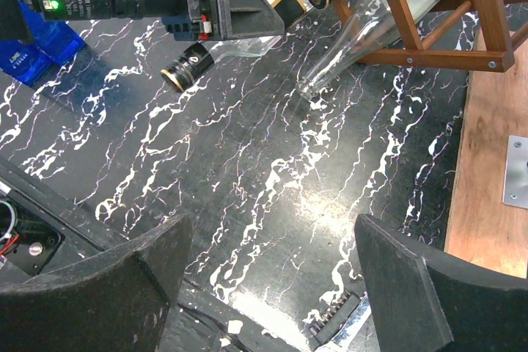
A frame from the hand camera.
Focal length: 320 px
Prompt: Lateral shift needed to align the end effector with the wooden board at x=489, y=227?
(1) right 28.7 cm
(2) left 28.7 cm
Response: (1)

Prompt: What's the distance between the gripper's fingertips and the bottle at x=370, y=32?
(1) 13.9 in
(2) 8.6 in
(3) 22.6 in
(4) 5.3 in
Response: (1)

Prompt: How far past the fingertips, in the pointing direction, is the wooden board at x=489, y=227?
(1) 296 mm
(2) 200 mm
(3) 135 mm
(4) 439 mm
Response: (3)

